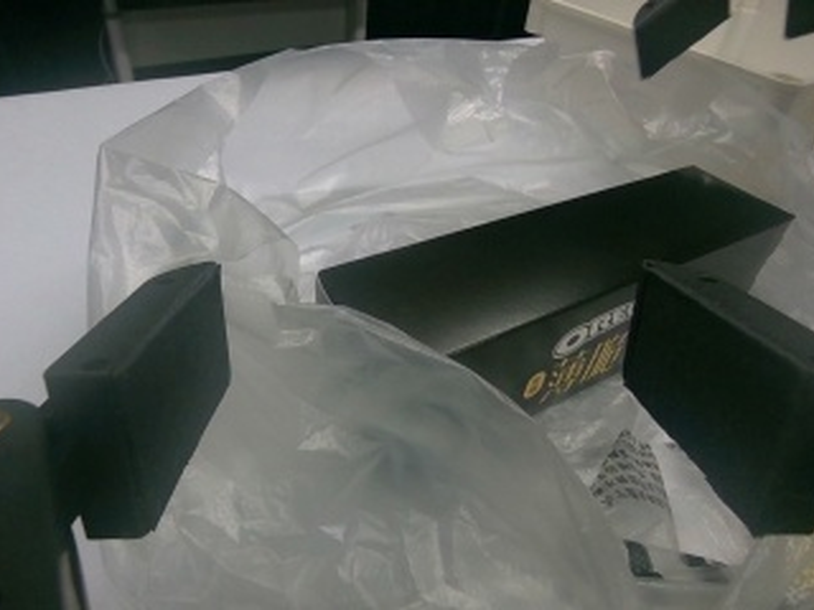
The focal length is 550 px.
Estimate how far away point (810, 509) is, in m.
0.075
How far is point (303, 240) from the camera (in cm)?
26.2
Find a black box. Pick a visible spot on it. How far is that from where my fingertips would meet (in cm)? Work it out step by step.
Where the fingertips would meet: at (438, 315), depth ≈ 11.2 cm
Black box: at (510, 291), depth ≈ 16.8 cm
Forward = object depth − fingertip depth = 16.8 − 11.2 = 5.6 cm
Right of the fingertips ≈ 2.7 cm
Down from the fingertips ≈ -0.6 cm
Straight-line distance = √(forward² + right² + down²) = √(5.6² + 2.7² + (-0.6)²) = 6.2 cm
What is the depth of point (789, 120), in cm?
26.8
